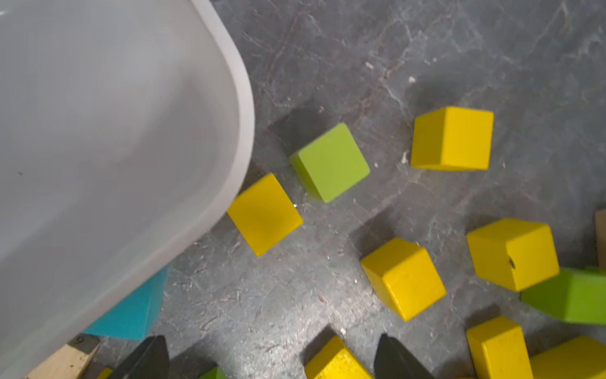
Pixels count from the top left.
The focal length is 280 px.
the spot at pixel (131, 361) range from camera = 7.3 centimetres.
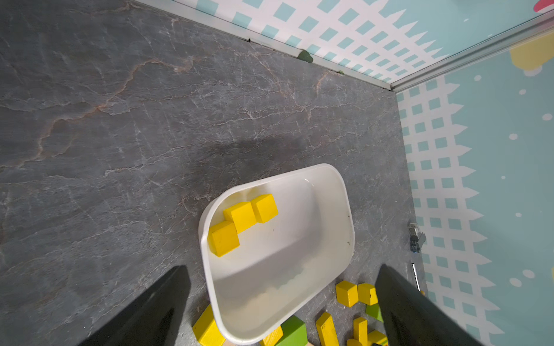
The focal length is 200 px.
the spot at pixel (139, 99) range from camera = 23.4 centimetres.
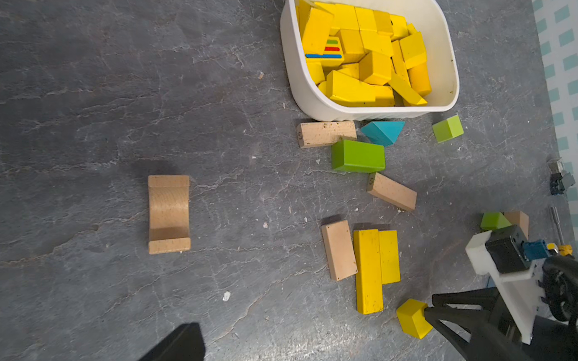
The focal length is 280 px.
the spot at pixel (72, 302) range from camera = 24.0 centimetres.
